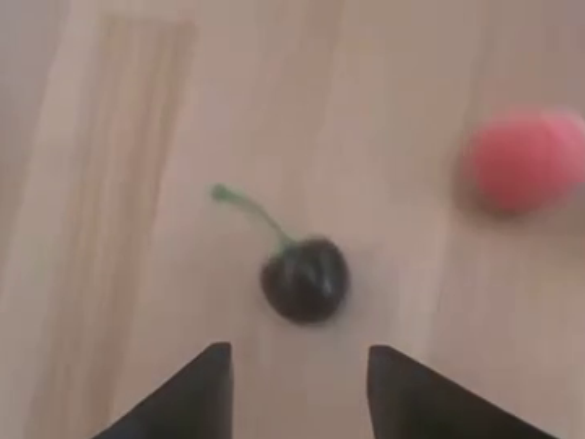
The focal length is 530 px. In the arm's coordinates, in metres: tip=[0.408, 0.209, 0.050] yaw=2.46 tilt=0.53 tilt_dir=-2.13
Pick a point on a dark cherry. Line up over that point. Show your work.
Dark cherry: pixel (304, 277)
Where the gripper would land: (302, 381)
Gap right in the image ≈ 0.000 m
Gap up in the image ≈ 0.028 m
Image right, in the arm's axes = (cos(yaw), sin(yaw)) = (cos(2.46), sin(2.46)) = (-0.777, 0.630)
Image up, in the arm's axes = (-sin(yaw), cos(yaw)) = (-0.630, -0.777)
Move = gap right · image right + gap up · image up = 0.000 · (-0.777, 0.630) + 0.028 · (-0.630, -0.777) = (-0.018, -0.022) m
New position = tip + move = (0.408, 0.209) + (-0.018, -0.022) = (0.390, 0.187) m
Distance to move = √((-0.018)² + (-0.022)²) = 0.028 m
Already lined up (within 0.02 m)? 0.028 ≥ 0.02, so no
